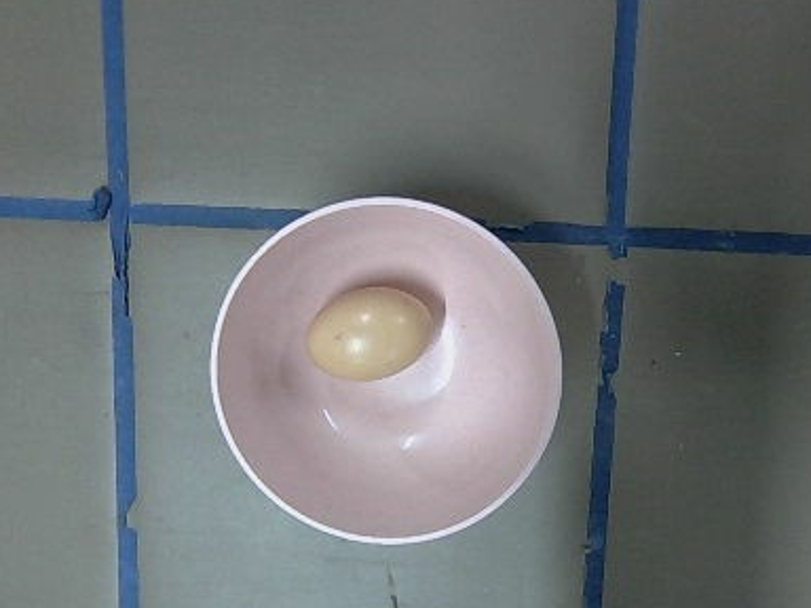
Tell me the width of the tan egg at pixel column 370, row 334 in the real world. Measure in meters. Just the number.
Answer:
0.057
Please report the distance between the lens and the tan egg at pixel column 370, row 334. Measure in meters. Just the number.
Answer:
0.442
